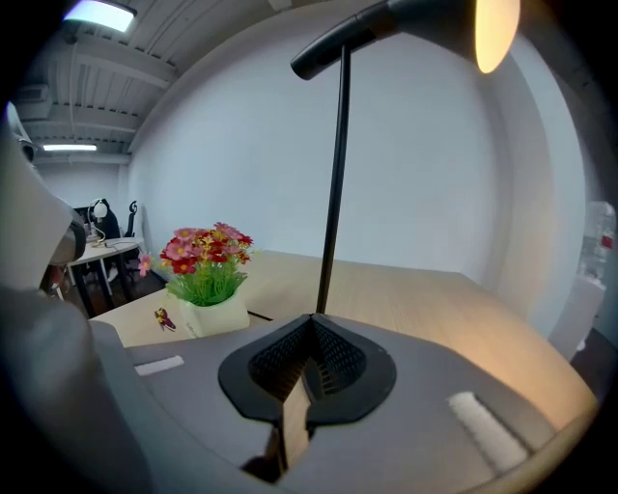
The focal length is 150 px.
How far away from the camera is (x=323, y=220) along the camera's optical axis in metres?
0.63

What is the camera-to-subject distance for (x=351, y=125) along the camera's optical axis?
0.52 metres

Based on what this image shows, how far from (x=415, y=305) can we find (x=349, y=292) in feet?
0.56

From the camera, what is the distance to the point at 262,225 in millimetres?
734

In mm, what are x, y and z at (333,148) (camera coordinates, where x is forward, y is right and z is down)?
(560, 99, -418)

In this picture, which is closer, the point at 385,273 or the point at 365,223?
the point at 385,273

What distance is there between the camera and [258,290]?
352mm

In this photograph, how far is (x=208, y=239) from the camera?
0.16 meters

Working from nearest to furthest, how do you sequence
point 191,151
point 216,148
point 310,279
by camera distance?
point 310,279 → point 216,148 → point 191,151

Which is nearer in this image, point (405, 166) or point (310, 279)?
point (310, 279)

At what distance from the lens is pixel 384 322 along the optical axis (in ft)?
0.82

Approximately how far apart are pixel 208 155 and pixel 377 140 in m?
1.05

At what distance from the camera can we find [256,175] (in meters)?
0.70

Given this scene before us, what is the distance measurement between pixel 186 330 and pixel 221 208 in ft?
2.71

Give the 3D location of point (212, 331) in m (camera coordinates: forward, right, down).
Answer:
(0.161, -0.135, 0.120)

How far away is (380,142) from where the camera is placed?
0.49 m

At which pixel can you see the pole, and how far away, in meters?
(336, 174), 0.119 meters

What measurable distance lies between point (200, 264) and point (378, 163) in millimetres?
652

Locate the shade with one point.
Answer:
[492, 23]
